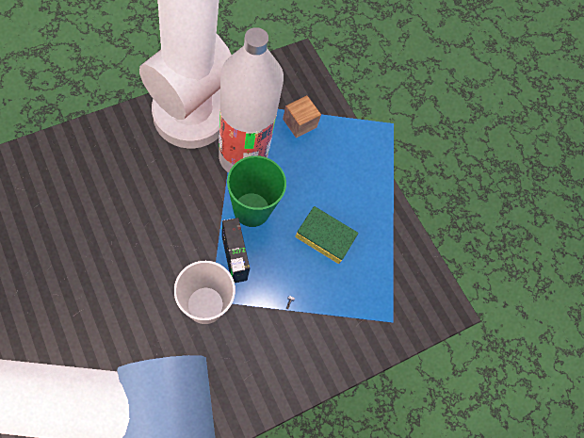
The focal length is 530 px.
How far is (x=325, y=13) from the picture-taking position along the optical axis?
188.7 centimetres

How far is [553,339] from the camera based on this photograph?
155.9cm

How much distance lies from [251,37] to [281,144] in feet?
1.05

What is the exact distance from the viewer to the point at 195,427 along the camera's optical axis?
42.6 centimetres

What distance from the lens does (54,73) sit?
1.65 metres

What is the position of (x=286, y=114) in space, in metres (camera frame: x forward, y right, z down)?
(0.958, -0.010, -0.189)

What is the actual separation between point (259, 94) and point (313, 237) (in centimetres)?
27.1

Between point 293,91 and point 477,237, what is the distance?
89.2 cm

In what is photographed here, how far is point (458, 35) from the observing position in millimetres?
1929

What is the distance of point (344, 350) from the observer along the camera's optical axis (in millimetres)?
847

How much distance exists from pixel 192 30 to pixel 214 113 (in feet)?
0.82

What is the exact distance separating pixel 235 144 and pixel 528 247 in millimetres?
1171

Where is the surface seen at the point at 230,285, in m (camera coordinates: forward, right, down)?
(0.768, -0.090, 0.098)

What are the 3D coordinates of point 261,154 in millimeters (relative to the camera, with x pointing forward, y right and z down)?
(874, -51, -106)

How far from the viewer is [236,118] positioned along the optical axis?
0.76m

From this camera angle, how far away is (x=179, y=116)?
0.84 m

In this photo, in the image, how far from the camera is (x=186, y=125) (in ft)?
3.00

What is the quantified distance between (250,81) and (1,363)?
1.459ft
